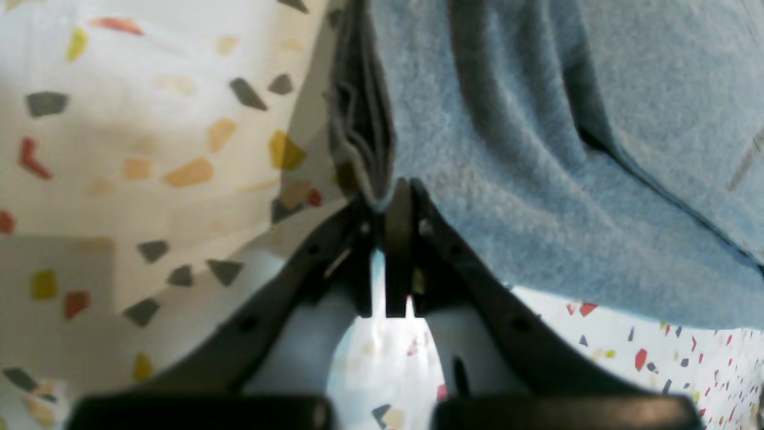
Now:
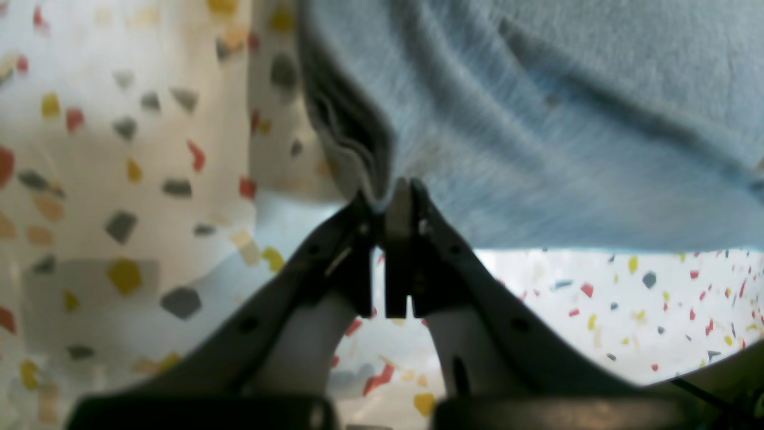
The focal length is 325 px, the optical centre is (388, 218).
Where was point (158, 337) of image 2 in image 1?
out of view
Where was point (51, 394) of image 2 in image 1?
out of view
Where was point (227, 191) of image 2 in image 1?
hidden
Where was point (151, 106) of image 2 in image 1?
[186, 282]
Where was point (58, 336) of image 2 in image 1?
out of view
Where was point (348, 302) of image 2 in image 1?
on the gripper
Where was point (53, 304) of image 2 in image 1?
out of view
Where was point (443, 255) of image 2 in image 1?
on the gripper
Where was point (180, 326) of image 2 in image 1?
out of view
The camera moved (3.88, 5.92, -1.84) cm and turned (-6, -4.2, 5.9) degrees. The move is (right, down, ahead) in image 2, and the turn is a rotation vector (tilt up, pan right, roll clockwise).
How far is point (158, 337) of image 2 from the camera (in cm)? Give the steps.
Match in image 1: out of view, so can't triangulate
Estimated depth ≈ 13.4 cm
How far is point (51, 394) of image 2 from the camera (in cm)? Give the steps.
Match in image 1: out of view, so can't triangulate
Estimated depth ≈ 12.3 cm
